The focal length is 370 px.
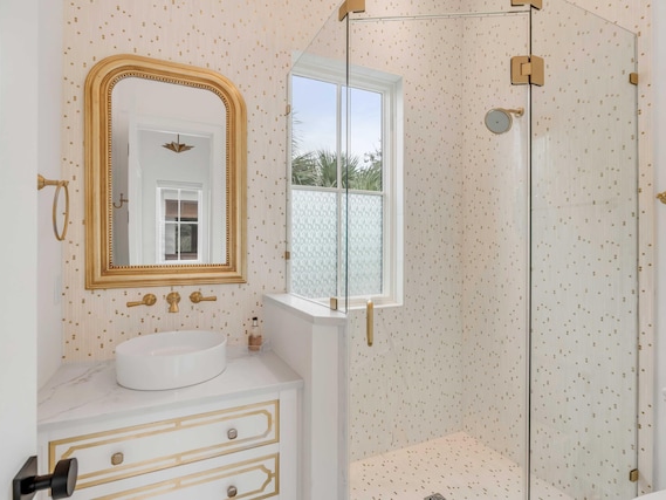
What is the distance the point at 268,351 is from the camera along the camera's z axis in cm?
191

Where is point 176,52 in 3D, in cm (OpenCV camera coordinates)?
(-76, -97, 181)

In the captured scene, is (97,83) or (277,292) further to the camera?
(277,292)

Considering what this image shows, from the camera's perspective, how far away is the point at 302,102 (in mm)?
1986

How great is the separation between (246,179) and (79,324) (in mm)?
1020

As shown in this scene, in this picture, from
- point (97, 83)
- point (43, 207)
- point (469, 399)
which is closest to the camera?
point (43, 207)

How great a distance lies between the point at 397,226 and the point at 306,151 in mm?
634

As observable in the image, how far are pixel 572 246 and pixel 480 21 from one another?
1.14 meters

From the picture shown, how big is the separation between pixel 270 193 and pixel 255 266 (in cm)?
41

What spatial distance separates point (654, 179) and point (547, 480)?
4.47 ft

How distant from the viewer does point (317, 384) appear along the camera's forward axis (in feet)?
4.80

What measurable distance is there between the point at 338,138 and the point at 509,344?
4.15 feet

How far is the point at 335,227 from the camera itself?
68.9 inches

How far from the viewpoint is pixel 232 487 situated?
137cm

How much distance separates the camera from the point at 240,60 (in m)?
1.95

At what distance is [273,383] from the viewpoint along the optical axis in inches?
57.6

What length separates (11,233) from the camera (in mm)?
541

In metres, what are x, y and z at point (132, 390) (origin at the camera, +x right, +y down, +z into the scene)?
(-0.73, 0.51, 1.36)

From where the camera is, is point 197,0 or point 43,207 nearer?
point 43,207

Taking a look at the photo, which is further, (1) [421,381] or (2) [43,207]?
(1) [421,381]

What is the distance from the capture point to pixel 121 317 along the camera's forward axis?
1.72 metres

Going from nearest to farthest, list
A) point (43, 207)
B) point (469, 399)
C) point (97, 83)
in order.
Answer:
point (43, 207)
point (97, 83)
point (469, 399)

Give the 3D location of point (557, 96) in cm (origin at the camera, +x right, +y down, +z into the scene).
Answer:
(95, -65, 158)
